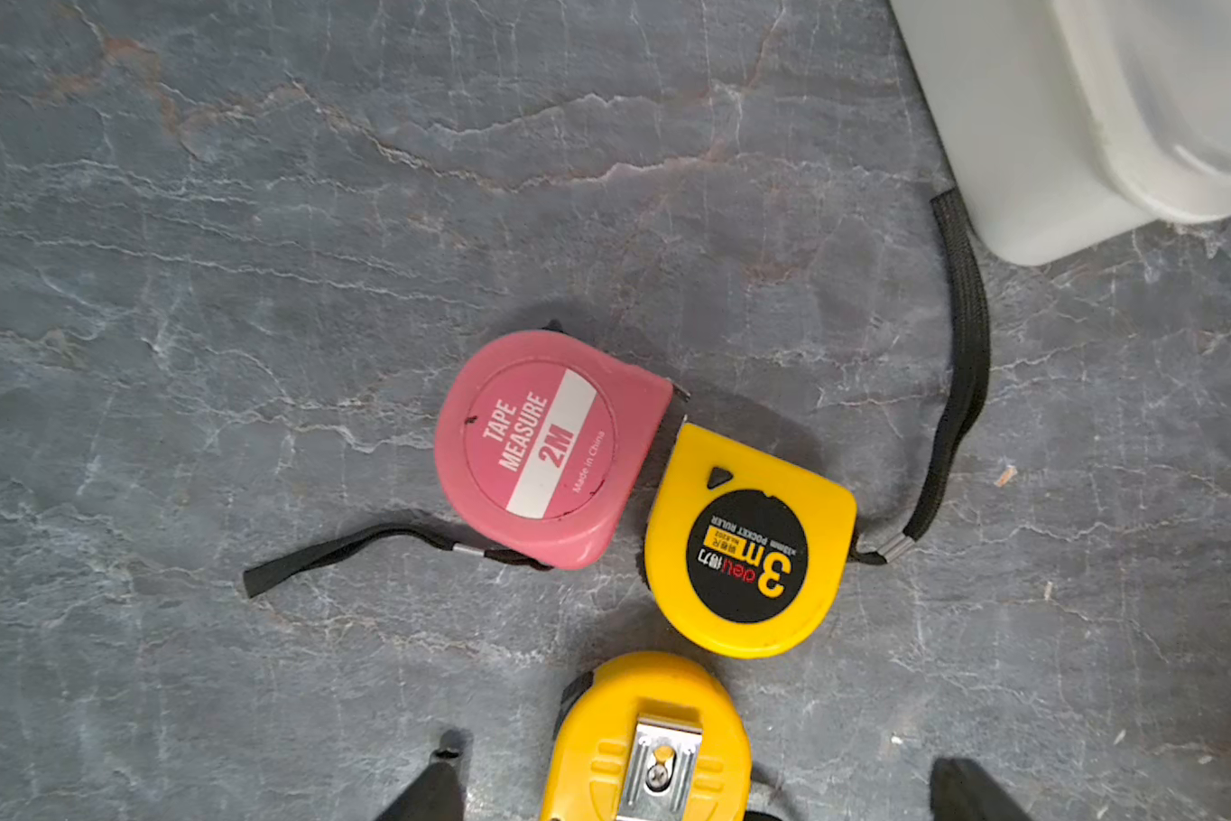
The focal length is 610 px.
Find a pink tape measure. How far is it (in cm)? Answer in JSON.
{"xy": [541, 448], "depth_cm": 17.0}
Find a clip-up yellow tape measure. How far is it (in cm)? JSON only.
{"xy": [640, 769], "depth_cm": 16.8}
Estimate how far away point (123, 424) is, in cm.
17.8
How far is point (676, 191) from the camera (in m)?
0.194
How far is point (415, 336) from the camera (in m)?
0.187
